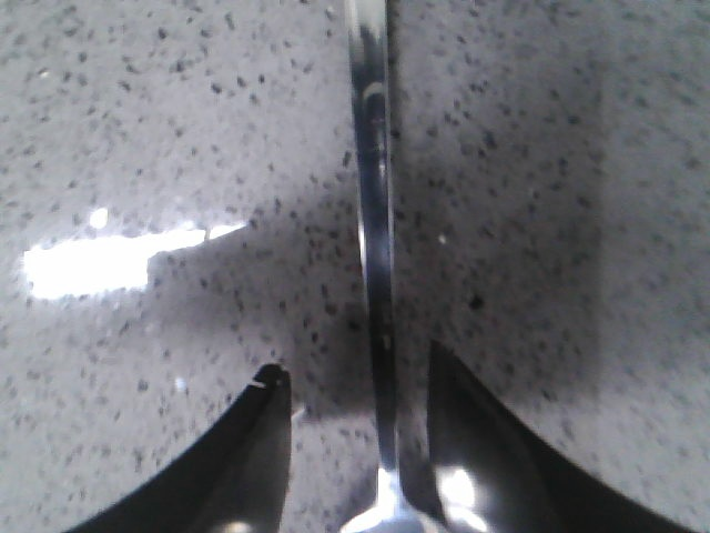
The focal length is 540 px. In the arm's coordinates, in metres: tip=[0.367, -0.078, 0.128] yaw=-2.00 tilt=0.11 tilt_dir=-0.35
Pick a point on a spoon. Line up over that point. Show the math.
Spoon: pixel (391, 515)
Spot straight below the gripper: (365, 368)
Offset right in the image ≈ 0.005 m
Offset up in the image ≈ -0.042 m
Image right, in the arm's axes = (cos(yaw), sin(yaw)) = (cos(-2.00), sin(-2.00)) = (-0.416, -0.909)
Image up, in the arm's axes = (-sin(yaw), cos(yaw)) = (0.909, -0.416)
Move = offset right × image right + offset up × image up = 0.005 × (-0.416, -0.909) + (-0.042) × (0.909, -0.416) = (-0.040, 0.013) m
Goal = tip + move = (0.367, -0.078) + (-0.040, 0.013) = (0.327, -0.065) m
Length of the move = √((-0.040)² + 0.013²) = 0.042 m
Lined up before the move (within 0.02 m)? 0.042 ≥ 0.02, so no
